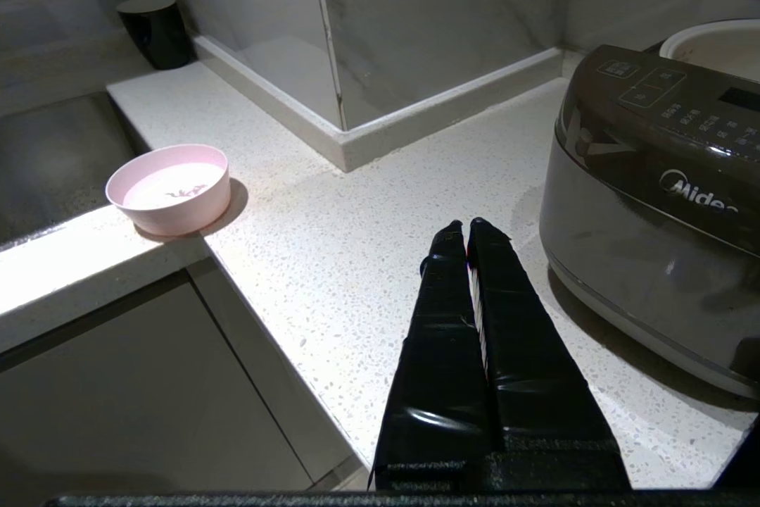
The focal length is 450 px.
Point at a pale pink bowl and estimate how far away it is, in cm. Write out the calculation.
Position in the image: (169, 187)
Endpoints: (117, 206), (229, 176)
Apparent span = sqrt((229 - 117)^2 + (206 - 176)^2) = 116 px
Physical span: about 12.0 cm
Depth = focal length * physical span / apparent span = 450 * 12.0 / 116 = 46.6 cm
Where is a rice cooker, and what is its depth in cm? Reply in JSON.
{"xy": [713, 213], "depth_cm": 22.3}
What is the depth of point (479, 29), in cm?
57.7
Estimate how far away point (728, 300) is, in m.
0.241
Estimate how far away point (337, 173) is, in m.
0.536
